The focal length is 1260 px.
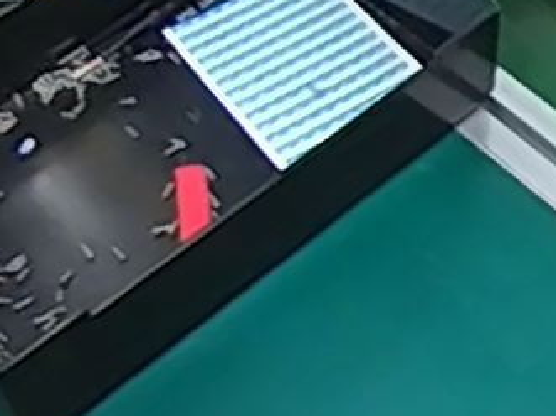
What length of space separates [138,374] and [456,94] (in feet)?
0.585

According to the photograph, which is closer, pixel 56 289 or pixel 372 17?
pixel 56 289

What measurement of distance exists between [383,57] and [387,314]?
145mm

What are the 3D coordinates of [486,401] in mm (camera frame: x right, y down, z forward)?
(81, 76, 489)

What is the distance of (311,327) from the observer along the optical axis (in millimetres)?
505

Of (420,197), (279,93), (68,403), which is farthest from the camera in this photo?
(279,93)

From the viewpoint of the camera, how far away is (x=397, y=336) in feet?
1.643

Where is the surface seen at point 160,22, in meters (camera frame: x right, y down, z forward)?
(-0.055, -0.088, 0.606)

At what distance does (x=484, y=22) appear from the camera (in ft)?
1.721

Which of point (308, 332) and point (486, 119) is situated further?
point (486, 119)

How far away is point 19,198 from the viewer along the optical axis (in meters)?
0.553

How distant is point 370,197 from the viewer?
540 millimetres

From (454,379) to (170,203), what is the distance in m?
0.143

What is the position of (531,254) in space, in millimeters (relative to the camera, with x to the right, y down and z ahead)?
(104, 19, 513)

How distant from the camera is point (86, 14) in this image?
0.597 metres

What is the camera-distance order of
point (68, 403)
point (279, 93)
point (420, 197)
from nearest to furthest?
point (68, 403) < point (420, 197) < point (279, 93)

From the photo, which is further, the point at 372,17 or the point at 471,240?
the point at 372,17

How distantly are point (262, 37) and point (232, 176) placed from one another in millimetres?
92

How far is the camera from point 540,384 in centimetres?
48.8

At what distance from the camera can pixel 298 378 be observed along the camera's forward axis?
1.627ft

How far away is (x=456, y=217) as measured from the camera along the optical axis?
0.526 meters

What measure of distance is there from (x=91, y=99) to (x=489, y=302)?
211 mm
